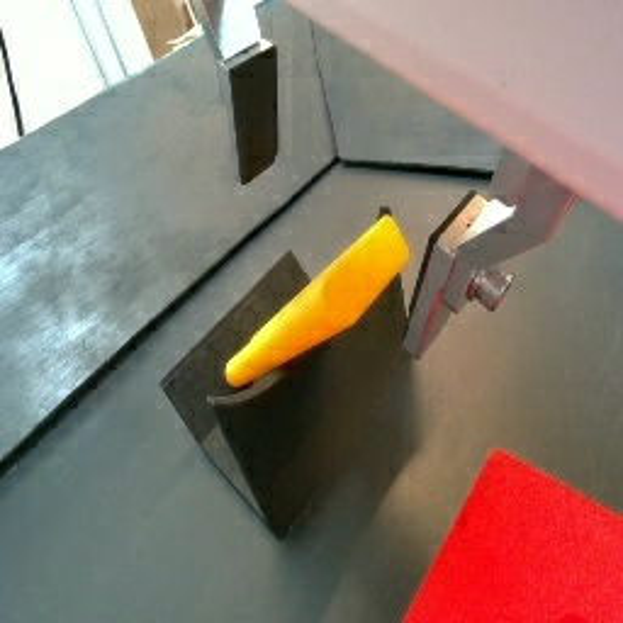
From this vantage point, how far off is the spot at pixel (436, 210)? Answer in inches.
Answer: 13.2 in
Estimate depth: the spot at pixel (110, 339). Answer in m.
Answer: 0.343 m
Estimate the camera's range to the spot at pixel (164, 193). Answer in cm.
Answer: 39.6 cm
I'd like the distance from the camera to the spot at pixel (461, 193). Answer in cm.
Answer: 34.1 cm
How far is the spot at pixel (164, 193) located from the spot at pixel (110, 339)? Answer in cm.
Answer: 12.7 cm
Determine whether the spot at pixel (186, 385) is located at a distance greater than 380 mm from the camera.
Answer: no
